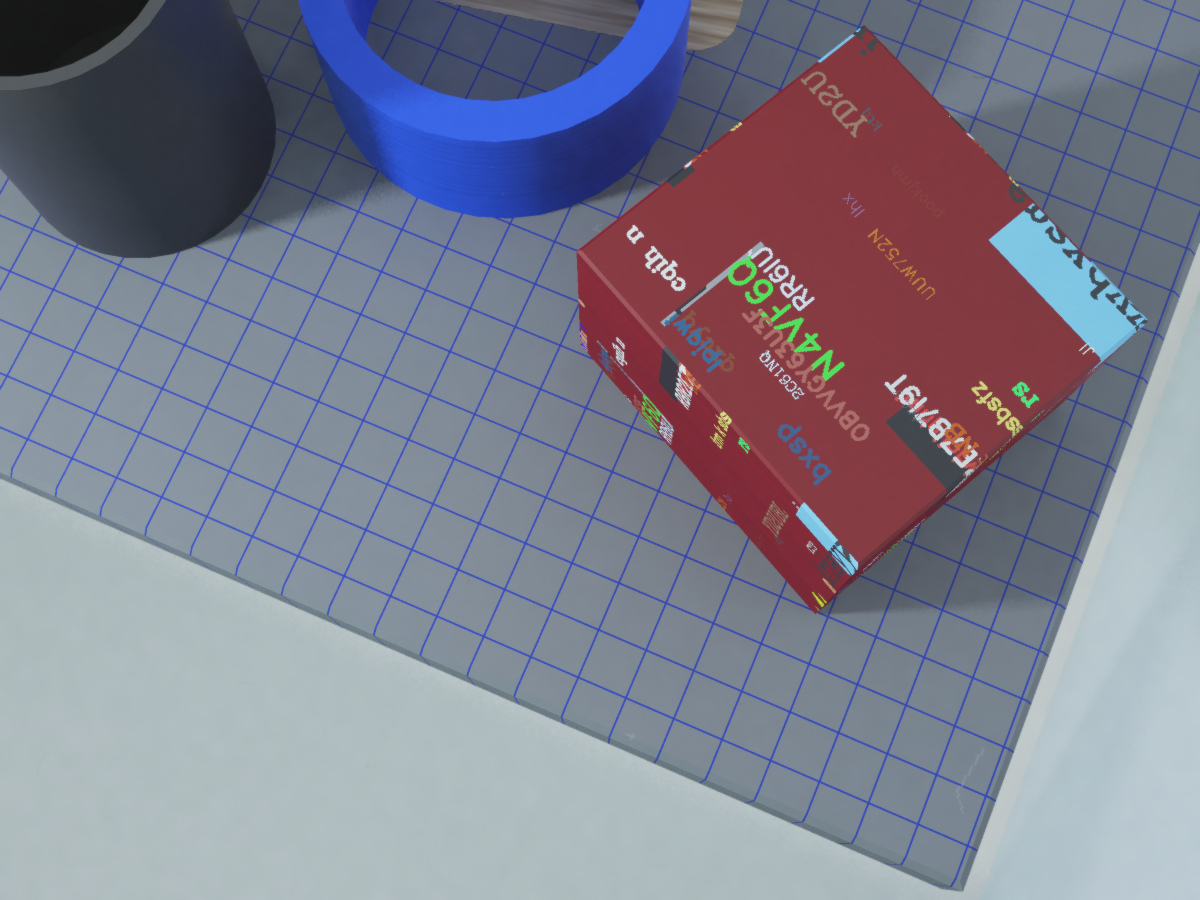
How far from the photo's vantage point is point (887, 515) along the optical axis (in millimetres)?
339

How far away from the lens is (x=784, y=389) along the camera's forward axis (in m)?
0.34

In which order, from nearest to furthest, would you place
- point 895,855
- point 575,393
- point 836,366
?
point 836,366
point 895,855
point 575,393

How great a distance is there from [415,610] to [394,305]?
0.262 feet

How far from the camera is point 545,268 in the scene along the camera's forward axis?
42.5 cm

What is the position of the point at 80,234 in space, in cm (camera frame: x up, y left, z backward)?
(5.5, 13.2, -41.5)

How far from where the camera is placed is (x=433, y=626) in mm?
403

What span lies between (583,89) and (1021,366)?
0.12 metres

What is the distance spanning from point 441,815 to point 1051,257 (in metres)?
0.83

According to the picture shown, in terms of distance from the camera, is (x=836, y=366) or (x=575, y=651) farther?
(x=575, y=651)

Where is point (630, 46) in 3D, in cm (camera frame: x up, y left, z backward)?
(9.6, -0.7, -38.7)

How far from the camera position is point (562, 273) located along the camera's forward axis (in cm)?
42.5

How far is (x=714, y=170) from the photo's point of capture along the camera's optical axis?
357 millimetres

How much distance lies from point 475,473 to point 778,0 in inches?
6.07

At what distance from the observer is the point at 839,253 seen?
352 mm

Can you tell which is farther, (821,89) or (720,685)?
(720,685)

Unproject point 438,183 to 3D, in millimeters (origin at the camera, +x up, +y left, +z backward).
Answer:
(67, 41, -412)

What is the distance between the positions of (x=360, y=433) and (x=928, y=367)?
0.15m

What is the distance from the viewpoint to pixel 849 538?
338 millimetres

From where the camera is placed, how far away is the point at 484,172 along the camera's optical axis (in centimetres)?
39.9

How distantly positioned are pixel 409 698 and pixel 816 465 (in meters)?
0.82

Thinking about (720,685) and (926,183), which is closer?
(926,183)

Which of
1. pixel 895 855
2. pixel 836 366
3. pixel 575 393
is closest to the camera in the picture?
pixel 836 366
